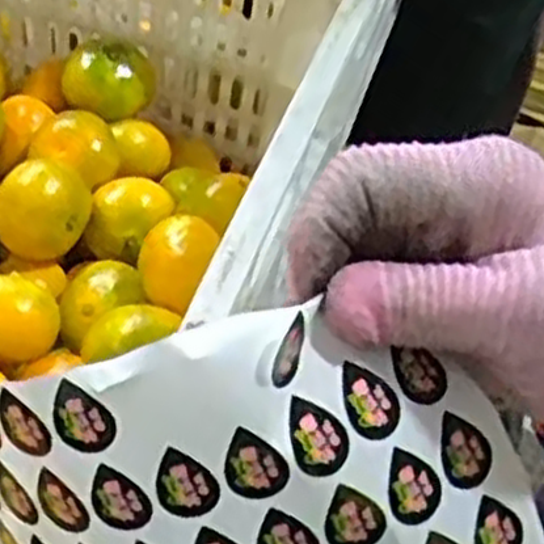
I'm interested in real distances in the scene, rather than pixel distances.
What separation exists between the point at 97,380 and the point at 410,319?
0.289 feet

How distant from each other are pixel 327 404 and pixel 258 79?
19.48 inches

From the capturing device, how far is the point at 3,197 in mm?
589

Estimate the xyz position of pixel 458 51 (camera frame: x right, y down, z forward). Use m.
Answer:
(0.200, -0.238, 1.064)

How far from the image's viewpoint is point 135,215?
631mm

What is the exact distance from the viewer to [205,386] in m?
0.260

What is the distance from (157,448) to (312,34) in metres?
0.447

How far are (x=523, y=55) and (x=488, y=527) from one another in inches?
34.18

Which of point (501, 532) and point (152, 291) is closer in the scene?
point (501, 532)

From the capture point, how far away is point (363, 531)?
282 mm

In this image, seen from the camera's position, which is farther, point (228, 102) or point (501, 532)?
point (228, 102)

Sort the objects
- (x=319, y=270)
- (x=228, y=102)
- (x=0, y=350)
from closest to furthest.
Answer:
1. (x=319, y=270)
2. (x=0, y=350)
3. (x=228, y=102)

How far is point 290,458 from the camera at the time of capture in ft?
0.881

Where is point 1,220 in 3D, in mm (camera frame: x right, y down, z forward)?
(-168, -32, 595)

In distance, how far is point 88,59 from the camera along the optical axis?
693 mm

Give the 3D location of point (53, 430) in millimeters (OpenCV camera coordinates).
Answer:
(-60, 44, 268)

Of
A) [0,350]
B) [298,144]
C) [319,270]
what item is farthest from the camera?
[0,350]

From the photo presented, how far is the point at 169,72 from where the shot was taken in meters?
0.747

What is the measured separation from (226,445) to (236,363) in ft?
0.074

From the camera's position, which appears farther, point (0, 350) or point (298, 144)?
point (0, 350)

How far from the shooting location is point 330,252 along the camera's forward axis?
0.275 meters

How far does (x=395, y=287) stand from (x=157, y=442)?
0.078 m

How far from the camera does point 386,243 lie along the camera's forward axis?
30.3cm
